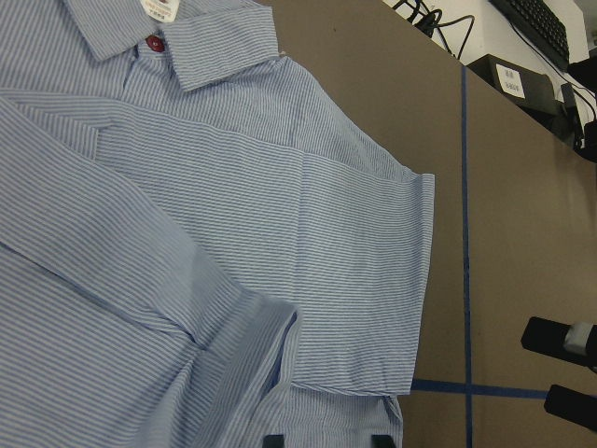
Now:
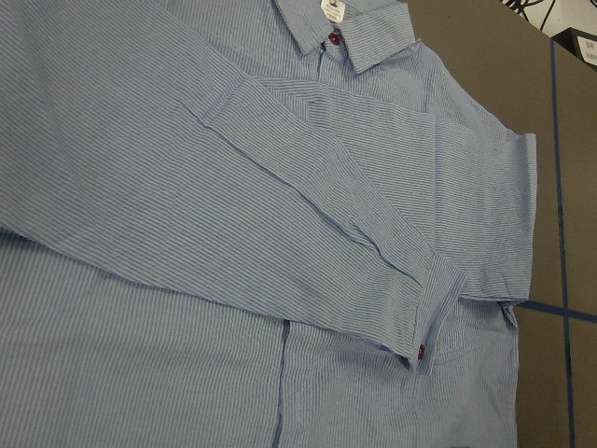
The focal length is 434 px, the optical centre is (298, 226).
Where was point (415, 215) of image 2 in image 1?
[263, 282]
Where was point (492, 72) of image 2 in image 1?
[387, 99]
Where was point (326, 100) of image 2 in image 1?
[128, 126]
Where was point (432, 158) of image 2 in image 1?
[295, 204]
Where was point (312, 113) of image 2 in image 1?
[103, 143]
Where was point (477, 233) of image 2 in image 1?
[352, 301]
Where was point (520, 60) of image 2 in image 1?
[423, 86]
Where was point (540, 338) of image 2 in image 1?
[434, 426]
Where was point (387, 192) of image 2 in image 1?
[222, 253]
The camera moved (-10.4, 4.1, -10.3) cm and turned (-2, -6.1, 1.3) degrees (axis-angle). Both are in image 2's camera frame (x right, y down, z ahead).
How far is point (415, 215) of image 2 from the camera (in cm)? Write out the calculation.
Match in image 1: (263, 282)
Lens distortion: small
Without the rotation = (263, 282) rotated by (2, 6.1, -1.3) degrees = (310, 267)
Disparity in x = 310 − 415 = -105 px
Pixels from centre = 310 − 298 = 12 px
Depth = (focal length × move right − pixels from centre × move ahead) / disparity = (434 × (-10.4) − 12 × (-10.3)) / (-105) = (-4513.6 − (-123.6)) / (-105) = -4390 / (-105) = 41.8 cm
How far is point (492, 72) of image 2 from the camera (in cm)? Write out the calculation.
Match in image 1: (387, 99)
Lens distortion: small
Without the rotation = (387, 99) rotated by (2, 6.1, -1.3) degrees = (434, 76)
Disparity in x = 434 − 492 = -58 px
Pixels from centre = 434 − 298 = 136 px
Depth = (focal length × move right − pixels from centre × move ahead) / disparity = (434 × (-10.4) − 136 × (-10.3)) / (-58) = (-4513.6 − (-1400.8)) / (-58) = -3112.8 / (-58) = 53.7 cm
